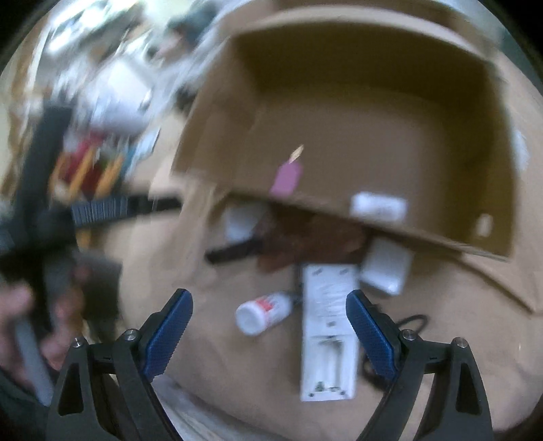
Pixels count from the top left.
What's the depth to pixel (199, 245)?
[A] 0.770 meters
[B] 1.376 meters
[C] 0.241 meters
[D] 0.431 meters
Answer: C
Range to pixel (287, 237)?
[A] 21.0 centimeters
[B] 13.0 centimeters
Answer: A
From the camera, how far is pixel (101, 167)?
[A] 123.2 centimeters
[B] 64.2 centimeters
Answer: A
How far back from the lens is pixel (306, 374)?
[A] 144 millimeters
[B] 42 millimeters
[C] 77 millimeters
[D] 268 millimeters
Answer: A
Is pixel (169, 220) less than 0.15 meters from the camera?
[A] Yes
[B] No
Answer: B
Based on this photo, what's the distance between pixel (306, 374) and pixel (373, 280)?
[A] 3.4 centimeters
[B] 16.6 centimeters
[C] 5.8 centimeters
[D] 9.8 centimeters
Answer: D
